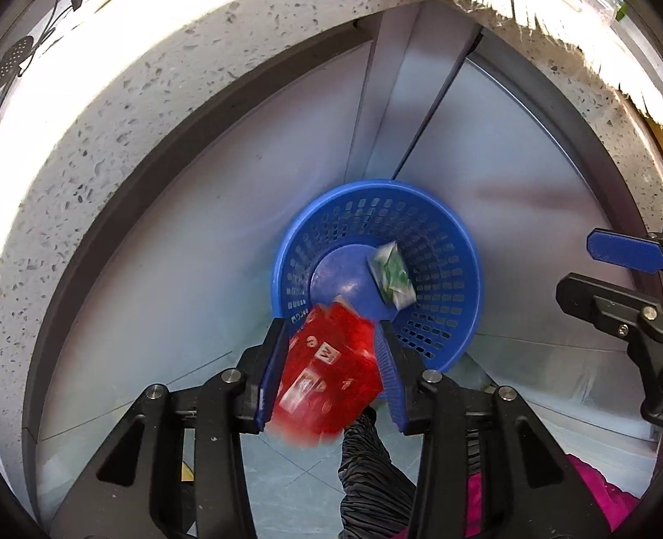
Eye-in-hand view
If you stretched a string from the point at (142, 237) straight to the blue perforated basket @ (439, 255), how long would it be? 33.9 cm
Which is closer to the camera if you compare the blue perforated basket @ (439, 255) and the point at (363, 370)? the point at (363, 370)
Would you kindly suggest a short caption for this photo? Gripper holding a red package over a basket
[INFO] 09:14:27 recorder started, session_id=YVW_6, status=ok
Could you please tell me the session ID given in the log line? YVW_6
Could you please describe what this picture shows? A black gripper with blue pads holds a shiny red package above a round blue basket that has a small green and white packet inside, framed by a curved speckled countertop and smooth grey panels.
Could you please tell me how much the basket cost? I can't tell what the basket cost from a photo.
